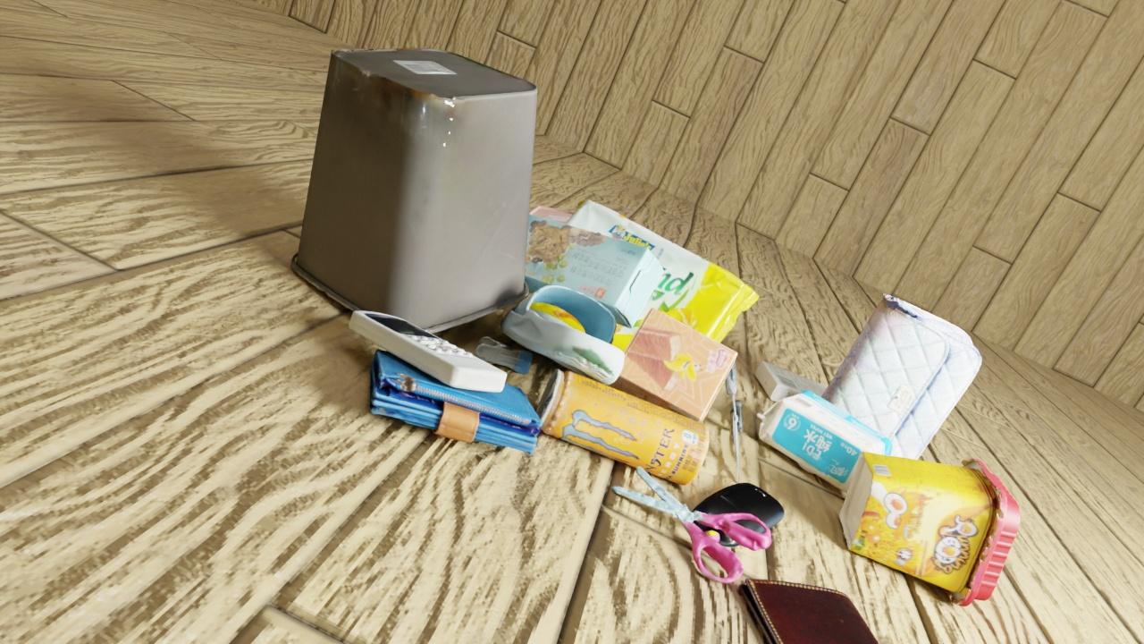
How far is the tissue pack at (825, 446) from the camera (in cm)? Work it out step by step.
Edge pixels: (795, 394), (890, 455)
True span across the view ≈ 12.5 cm
Span in the image = √((890 - 795)² + (455 - 394)²) = 113 px
Focal length ≈ 820 px
Distance = focal length × true span / span in the image = 820 × 12.5 / 113 = 90.7 cm
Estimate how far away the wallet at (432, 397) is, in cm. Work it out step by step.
Edge pixels: (370, 381), (539, 427)
True span across the view ≈ 14.0 cm
Span in the image = √((539 - 370)² + (427 - 381)²) = 175 px
Distance = focal length × true span / span in the image = 820 × 14.0 / 175 = 65.6 cm
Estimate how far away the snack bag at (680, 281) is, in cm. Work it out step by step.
Edge pixels: (528, 236), (758, 300)
True span across the view ≈ 27.7 cm
Span in the image = √((758 - 528)² + (300 - 236)²) = 239 px
Distance = focal length × true span / span in the image = 820 × 27.7 / 239 = 95.0 cm
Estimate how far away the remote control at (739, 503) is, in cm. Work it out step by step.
Edge pixels: (719, 542), (784, 509)
True span across the view ≈ 6.2 cm
Span in the image = √((784 - 719)² + (542 - 509)²) = 73 px
Distance = focal length × true span / span in the image = 820 × 6.2 / 73 = 69.6 cm
